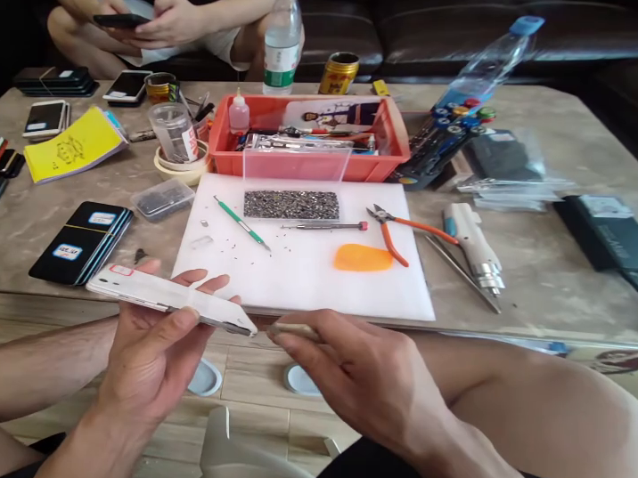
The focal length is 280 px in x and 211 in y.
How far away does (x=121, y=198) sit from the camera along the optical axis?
0.442 meters

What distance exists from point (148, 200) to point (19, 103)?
0.681 m

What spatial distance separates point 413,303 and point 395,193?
0.802 ft

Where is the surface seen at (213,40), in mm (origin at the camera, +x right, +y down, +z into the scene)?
(-375, -956, 933)

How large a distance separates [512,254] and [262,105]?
21.66 inches

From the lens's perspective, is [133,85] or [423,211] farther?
[133,85]

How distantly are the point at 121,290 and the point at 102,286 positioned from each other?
0.015 meters

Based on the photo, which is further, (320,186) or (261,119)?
(261,119)

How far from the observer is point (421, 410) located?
0.680 ft

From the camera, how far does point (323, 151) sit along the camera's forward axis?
0.497 meters

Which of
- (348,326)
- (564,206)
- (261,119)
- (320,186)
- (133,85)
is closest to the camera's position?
(348,326)

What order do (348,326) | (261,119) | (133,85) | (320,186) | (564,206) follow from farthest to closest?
1. (133,85)
2. (564,206)
3. (261,119)
4. (320,186)
5. (348,326)

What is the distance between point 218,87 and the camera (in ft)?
2.256

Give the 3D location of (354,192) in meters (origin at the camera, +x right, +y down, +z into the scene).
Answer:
(0.053, -0.104, 0.508)

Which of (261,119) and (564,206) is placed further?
(564,206)

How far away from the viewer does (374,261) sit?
0.440m

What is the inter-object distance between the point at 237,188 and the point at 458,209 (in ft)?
1.193

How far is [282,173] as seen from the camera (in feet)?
1.632

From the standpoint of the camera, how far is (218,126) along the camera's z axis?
46.8cm

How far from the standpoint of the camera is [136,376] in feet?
0.580

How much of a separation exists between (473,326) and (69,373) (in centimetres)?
56.7

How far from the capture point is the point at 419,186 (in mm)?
563

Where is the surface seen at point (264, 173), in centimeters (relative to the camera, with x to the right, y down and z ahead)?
(-9.9, -15.7, 49.7)
